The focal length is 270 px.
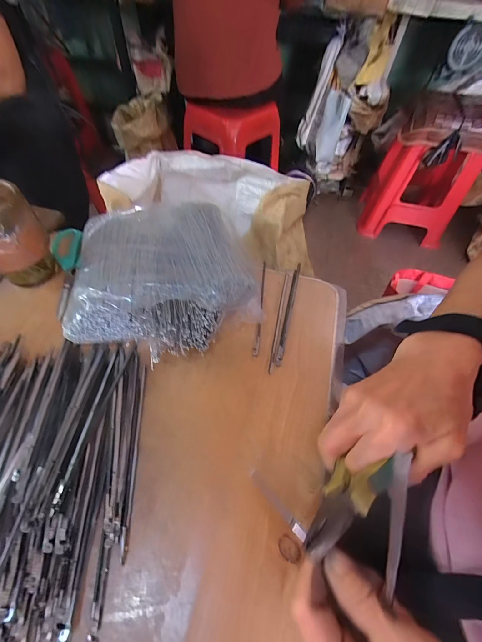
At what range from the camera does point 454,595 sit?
0.210m

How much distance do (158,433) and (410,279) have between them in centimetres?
100.6

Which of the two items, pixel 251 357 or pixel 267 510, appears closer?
pixel 267 510

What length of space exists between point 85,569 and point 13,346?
253 millimetres

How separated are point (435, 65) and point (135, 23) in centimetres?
150.2

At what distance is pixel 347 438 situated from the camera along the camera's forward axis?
21.3cm

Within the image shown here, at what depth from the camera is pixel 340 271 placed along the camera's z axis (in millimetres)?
1423

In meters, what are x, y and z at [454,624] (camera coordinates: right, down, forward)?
(0.182, 0.261, 0.204)

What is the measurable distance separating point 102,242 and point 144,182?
0.644 feet

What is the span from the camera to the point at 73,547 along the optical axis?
0.193 m

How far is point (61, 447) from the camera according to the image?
0.228 m

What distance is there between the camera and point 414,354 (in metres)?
0.244

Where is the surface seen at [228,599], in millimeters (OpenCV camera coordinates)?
(-10, 225, 185)

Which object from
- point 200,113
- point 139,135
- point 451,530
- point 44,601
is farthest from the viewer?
point 139,135

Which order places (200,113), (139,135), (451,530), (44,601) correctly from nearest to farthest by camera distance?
(44,601) → (451,530) → (200,113) → (139,135)

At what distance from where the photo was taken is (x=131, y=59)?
1667 mm

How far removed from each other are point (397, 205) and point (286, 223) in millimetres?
1274

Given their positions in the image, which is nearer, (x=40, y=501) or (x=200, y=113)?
(x=40, y=501)

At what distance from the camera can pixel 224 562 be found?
20.2 cm

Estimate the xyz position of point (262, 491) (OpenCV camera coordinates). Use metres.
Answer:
(0.020, 0.168, 0.240)

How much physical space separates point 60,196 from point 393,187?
1392mm

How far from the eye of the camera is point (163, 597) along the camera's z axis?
182 millimetres
